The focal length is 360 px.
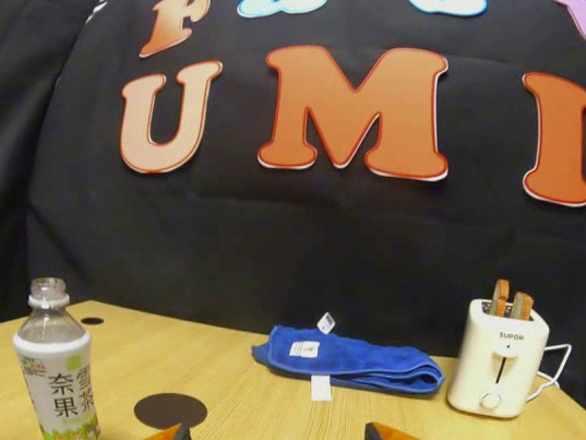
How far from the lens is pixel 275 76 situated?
0.694m

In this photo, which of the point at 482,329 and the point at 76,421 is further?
the point at 482,329

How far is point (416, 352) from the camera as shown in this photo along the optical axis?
0.539 m

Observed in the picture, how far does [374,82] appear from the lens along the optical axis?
62.6 cm

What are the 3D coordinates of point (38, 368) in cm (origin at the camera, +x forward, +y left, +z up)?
(15.5, 15.9, -9.7)

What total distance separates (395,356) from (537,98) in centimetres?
61.4

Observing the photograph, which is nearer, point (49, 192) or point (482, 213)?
point (482, 213)

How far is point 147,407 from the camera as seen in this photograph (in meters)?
0.352

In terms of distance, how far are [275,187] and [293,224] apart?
0.297 feet

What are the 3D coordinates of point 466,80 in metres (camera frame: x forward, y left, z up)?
(0.565, -0.330, 0.319)

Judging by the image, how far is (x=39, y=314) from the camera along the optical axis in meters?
0.175

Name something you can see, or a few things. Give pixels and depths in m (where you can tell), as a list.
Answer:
- water bottle (58, 377)
- blue cloth (349, 363): 0.518 m
- dark coaster (169, 409): 0.355 m

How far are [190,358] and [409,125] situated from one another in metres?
0.618

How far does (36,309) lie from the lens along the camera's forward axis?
0.575 feet

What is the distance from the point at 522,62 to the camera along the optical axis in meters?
0.531

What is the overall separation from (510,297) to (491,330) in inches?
8.67

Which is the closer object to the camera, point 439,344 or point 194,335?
point 439,344

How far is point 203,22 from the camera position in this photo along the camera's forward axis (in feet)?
2.564
